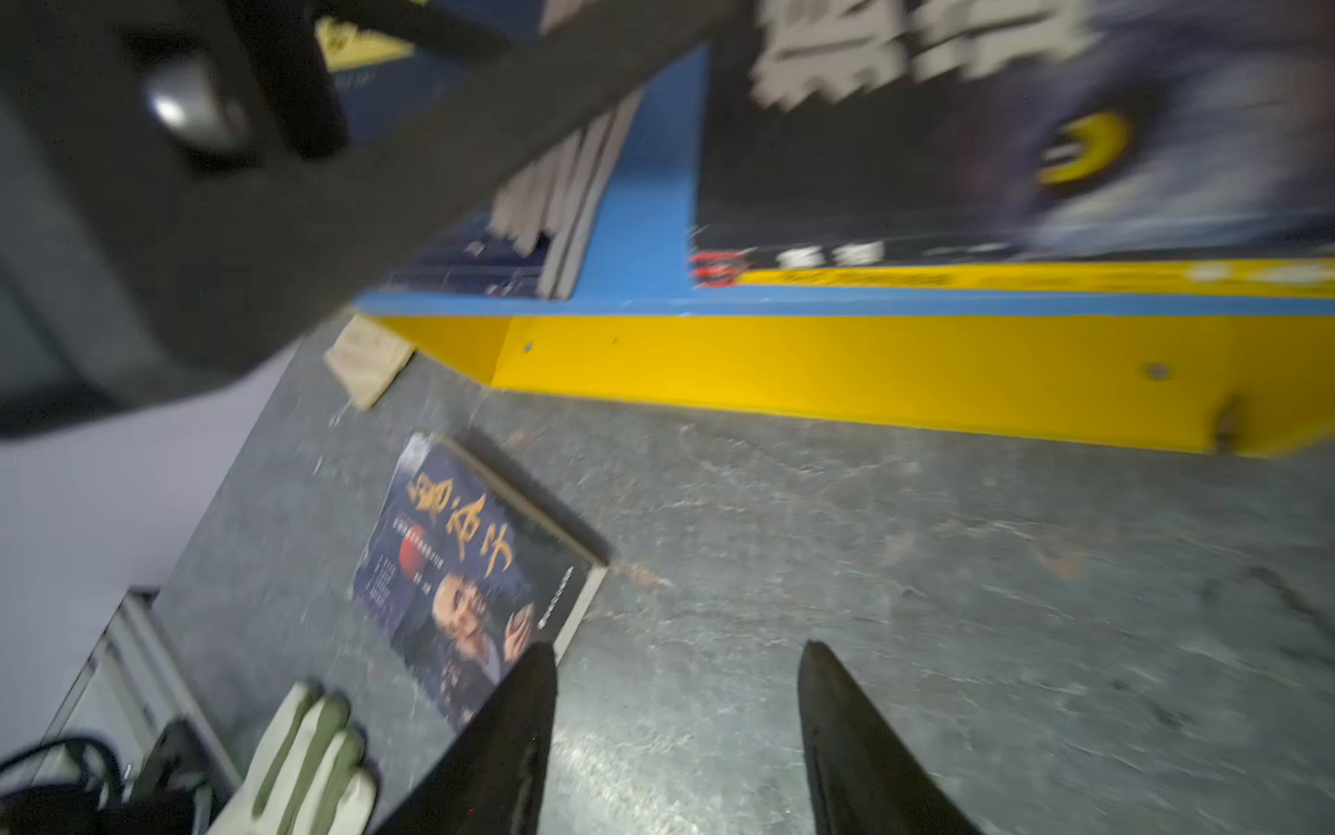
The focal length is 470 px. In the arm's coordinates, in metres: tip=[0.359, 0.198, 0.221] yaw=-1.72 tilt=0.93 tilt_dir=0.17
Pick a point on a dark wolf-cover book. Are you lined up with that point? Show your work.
Dark wolf-cover book: at (939, 145)
Spot straight below the gripper: (808, 633)
Offset right in the image ≈ 0.076 m
Offset up in the image ≈ 0.126 m
Image right, in the arm's axes = (cos(yaw), sin(yaw)) = (cos(-1.72), sin(-1.72)) = (-0.149, -0.989)
Image up, in the arm's axes = (-sin(yaw), cos(yaw)) = (0.989, -0.149)
Move = offset right × image right + offset up × image up = 0.076 × (-0.149, -0.989) + 0.126 × (0.989, -0.149) = (0.113, -0.094) m
Target = tip + move = (0.359, 0.198) + (0.113, -0.094) = (0.472, 0.104) m
Length of the move = √(0.113² + (-0.094)²) = 0.147 m
Lined up (within 0.02 m)? 0.147 ≥ 0.02, so no
